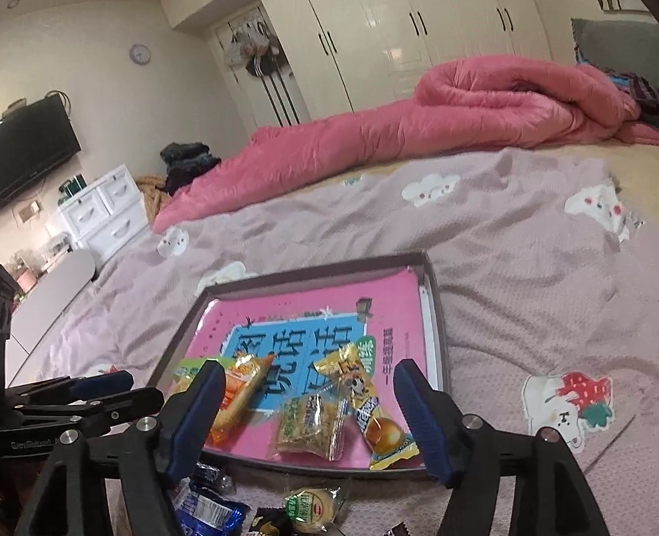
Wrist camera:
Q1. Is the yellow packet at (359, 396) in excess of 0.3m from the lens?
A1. Nope

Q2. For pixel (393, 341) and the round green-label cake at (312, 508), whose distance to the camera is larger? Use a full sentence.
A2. Of pixel (393, 341) and the round green-label cake at (312, 508), the more distant from the viewpoint is pixel (393, 341).

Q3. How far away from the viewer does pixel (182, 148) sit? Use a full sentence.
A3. Pixel (182, 148) has a depth from the camera of 1.968m.

